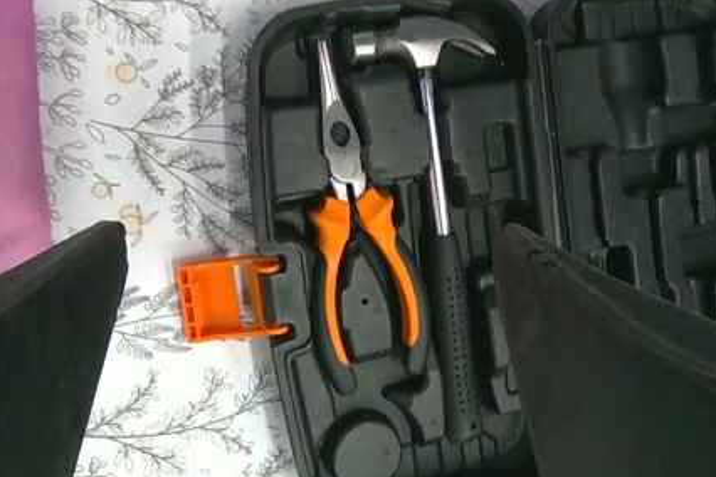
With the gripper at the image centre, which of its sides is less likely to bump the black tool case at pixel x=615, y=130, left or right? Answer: Left
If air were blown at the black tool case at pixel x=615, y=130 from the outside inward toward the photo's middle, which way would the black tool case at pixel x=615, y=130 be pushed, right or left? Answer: Left
